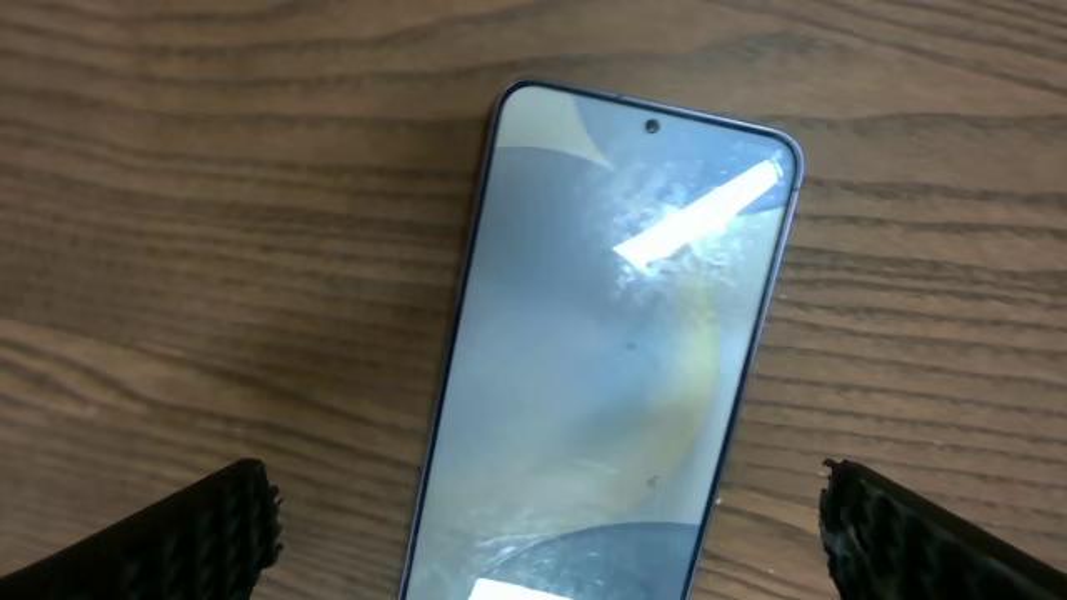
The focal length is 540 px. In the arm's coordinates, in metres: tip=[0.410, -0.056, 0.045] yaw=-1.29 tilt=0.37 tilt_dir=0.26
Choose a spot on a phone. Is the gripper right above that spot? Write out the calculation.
Phone: pixel (639, 190)
Spot straight below the gripper: (529, 415)
Gap right in the image ≈ 0.027 m
Gap up in the image ≈ 0.058 m
Image right, in the arm's axes = (cos(yaw), sin(yaw)) = (cos(-1.29), sin(-1.29)) = (0.277, -0.961)
Image up, in the arm's axes = (-sin(yaw), cos(yaw)) = (0.961, 0.277)
Move = gap right · image right + gap up · image up = 0.027 · (0.277, -0.961) + 0.058 · (0.961, 0.277) = (0.063, -0.010) m
Target = tip + move = (0.410, -0.056) + (0.063, -0.010) = (0.473, -0.066) m
Distance to move = √(0.063² + (-0.010)²) = 0.064 m
Lined up (within 0.02 m)? 0.064 ≥ 0.02, so no
